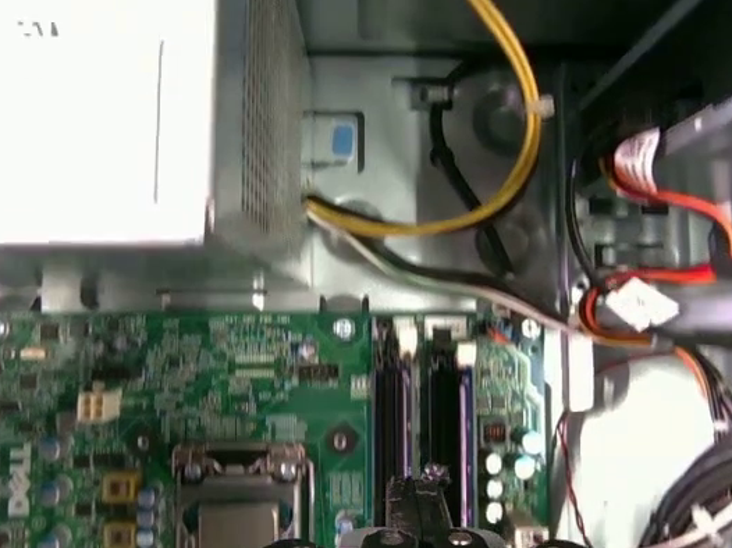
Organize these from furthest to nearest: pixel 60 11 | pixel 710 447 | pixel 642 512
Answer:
pixel 642 512
pixel 710 447
pixel 60 11

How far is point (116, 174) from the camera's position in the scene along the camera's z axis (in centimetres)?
7.5

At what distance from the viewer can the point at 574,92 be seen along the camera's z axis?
228 mm

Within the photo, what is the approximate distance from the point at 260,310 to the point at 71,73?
0.15 meters

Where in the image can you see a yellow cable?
(529, 99)

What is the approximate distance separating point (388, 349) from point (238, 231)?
0.13 metres

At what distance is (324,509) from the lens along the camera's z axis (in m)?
0.21

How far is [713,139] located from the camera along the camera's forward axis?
14.9 cm

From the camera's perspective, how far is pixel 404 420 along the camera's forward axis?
20.9 centimetres

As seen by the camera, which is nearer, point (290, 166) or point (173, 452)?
point (290, 166)

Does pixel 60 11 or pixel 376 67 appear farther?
pixel 376 67

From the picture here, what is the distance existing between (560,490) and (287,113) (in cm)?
18.0

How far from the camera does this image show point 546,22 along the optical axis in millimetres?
201

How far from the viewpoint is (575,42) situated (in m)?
0.22

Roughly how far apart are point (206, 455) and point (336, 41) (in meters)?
0.17

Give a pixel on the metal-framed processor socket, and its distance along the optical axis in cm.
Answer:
(237, 502), 20.4 cm

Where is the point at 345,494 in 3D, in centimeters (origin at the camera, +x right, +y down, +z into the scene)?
(-0.8, 8.5, 21.0)

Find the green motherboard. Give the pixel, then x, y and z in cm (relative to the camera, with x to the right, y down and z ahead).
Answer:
[259,363], at (-4.1, 3.5, 21.4)

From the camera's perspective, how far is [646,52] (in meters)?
0.17

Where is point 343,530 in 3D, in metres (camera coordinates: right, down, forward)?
(-0.009, 0.098, 0.208)
